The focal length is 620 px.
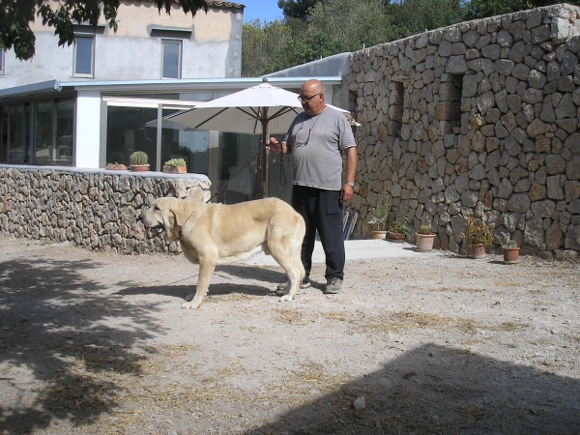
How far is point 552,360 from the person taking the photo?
176 inches

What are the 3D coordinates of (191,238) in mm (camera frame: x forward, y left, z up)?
(6090, 964, -204)

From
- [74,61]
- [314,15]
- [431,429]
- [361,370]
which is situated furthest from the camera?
[314,15]

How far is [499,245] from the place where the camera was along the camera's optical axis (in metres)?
9.67

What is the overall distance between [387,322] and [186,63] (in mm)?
17264

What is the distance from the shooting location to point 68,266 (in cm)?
896

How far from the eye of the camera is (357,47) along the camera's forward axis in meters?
28.1

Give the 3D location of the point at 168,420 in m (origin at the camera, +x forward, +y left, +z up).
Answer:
(3.53, 0.69, -1.16)

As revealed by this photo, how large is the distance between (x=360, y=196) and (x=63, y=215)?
235 inches

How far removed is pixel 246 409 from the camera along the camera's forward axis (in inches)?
145

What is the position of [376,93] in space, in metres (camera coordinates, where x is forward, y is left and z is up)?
(12.51, -1.75, 2.51)

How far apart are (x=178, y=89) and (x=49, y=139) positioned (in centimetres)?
384

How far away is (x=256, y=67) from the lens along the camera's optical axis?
39844 millimetres

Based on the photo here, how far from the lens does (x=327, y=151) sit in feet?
21.2

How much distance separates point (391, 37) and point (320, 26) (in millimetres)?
4509

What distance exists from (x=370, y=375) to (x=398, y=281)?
339 centimetres

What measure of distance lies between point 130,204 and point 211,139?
484 cm

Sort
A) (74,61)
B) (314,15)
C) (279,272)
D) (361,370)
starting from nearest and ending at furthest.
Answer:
(361,370)
(279,272)
(74,61)
(314,15)

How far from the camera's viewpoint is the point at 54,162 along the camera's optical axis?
1519 cm

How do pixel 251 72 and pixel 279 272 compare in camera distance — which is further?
pixel 251 72

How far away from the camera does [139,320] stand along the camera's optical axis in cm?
553

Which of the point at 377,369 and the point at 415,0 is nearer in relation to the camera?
the point at 377,369

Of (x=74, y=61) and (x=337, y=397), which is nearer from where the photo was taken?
(x=337, y=397)
